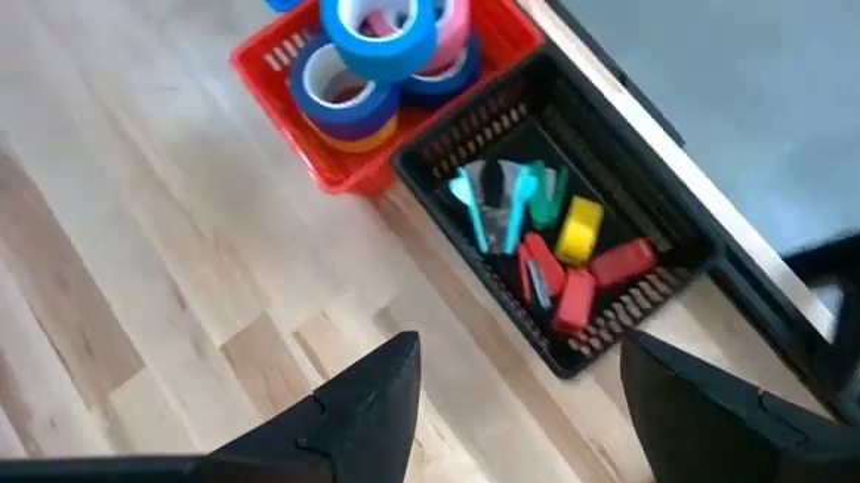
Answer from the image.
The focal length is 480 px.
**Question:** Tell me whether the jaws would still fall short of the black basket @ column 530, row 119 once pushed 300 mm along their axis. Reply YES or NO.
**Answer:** NO

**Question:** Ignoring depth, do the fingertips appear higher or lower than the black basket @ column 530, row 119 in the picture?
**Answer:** Lower

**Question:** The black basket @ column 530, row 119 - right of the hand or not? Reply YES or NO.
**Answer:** YES

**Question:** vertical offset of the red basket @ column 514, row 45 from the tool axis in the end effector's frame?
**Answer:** 3.2 in up

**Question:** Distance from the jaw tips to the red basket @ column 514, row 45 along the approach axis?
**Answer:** Approx. 8.9 in

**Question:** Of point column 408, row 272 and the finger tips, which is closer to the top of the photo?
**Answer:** Point column 408, row 272

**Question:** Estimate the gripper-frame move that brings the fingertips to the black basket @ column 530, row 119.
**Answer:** 0.8 in to the right; 1.4 in up; 9.2 in forward

